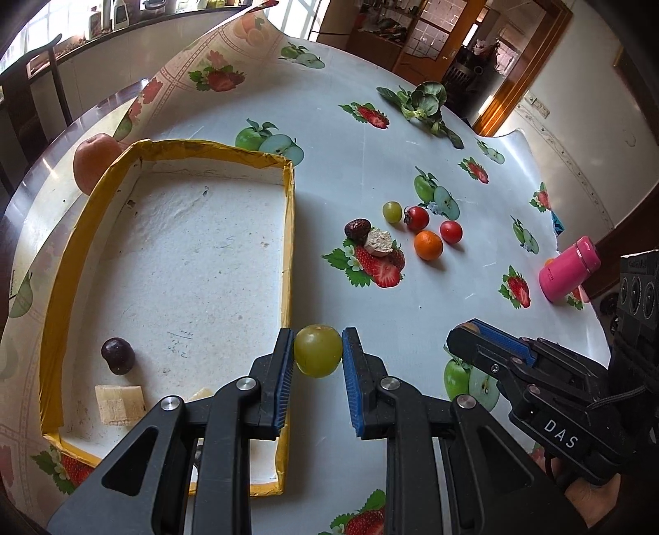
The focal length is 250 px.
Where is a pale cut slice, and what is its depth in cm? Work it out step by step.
Location: (379, 243)
Edge pixels: (366, 239), (393, 248)
Size in pixels = sqrt((393 - 366)^2 + (248 - 239)^2) = 28 px
Actual size: about 3.0 cm
Distance = focal length * actual size / size in pixels = 250 * 3.0 / 28 = 26.8 cm
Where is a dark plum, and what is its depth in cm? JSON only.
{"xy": [118, 356], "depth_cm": 13.3}
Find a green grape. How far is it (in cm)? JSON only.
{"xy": [318, 350], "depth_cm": 11.3}
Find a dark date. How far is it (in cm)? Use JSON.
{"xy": [357, 230], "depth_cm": 25.5}
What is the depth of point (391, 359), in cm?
21.1
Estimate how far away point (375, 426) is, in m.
0.066
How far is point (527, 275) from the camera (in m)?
0.330
